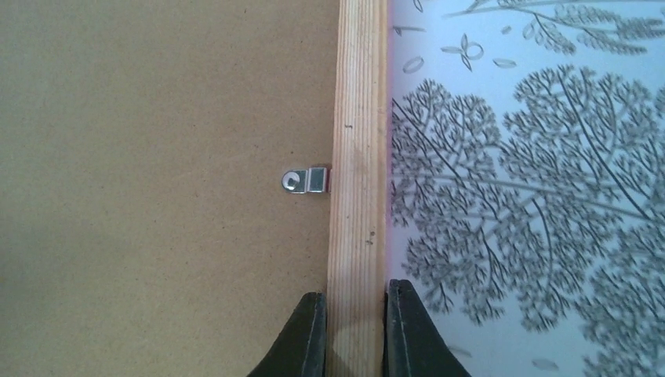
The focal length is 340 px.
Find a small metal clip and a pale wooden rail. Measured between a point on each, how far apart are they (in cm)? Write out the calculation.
Small metal clip: pixel (303, 181), depth: about 11.3 cm
Pale wooden rail: pixel (356, 257), depth: about 8.9 cm
Offset in the image plane: about 2.6 cm
Depth offset = 11.3 - 8.9 = 2.4 cm
Total distance = sqrt(offset in the image plane^2 + depth offset^2) = sqrt(2.6^2 + 2.4^2) = 3.5 cm
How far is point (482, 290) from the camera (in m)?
0.098
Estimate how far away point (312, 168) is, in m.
0.112
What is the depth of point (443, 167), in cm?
10.8
